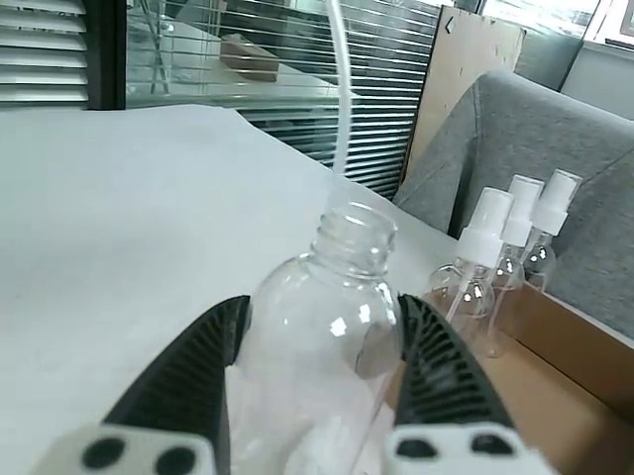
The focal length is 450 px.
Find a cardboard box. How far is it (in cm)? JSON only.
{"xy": [562, 380], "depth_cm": 37.5}
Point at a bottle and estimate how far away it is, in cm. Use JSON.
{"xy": [320, 355], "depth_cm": 12.6}
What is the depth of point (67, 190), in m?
0.425
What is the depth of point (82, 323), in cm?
29.2
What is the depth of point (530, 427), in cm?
33.0
